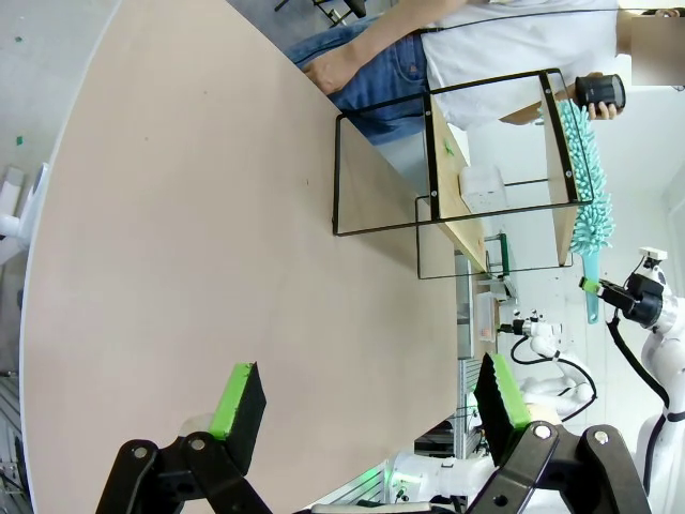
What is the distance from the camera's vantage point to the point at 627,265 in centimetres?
279.3

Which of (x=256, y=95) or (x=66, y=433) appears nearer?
(x=66, y=433)

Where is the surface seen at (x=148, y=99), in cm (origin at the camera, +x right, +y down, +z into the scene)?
(-17.3, -14.5, 29.3)

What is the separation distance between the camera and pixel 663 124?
6.114 feet

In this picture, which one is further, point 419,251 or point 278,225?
point 419,251

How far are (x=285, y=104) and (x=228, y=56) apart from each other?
0.112 metres

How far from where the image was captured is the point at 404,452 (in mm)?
1053

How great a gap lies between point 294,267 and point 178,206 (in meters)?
0.183

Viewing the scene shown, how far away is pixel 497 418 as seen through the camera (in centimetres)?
10.7

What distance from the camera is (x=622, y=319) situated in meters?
2.757

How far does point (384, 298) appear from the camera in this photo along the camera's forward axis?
2.337ft

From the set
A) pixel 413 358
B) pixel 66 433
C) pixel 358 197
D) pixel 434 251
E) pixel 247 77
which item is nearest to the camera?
pixel 66 433

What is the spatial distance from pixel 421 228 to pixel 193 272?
0.720 meters

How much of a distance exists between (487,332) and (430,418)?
1422mm

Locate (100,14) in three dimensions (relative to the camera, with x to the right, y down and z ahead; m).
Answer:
(-0.889, -0.910, 1.006)

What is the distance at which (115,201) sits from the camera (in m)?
0.265

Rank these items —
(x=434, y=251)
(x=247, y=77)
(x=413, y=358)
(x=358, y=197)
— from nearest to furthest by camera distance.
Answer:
1. (x=247, y=77)
2. (x=358, y=197)
3. (x=413, y=358)
4. (x=434, y=251)

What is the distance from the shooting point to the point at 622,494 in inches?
2.40

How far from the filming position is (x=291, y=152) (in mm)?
490

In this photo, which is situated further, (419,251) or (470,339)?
(470,339)

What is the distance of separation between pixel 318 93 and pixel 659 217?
3.595 meters

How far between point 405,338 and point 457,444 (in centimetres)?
157.7

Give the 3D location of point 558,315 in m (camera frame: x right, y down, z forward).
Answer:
(1.907, 0.465, 3.052)
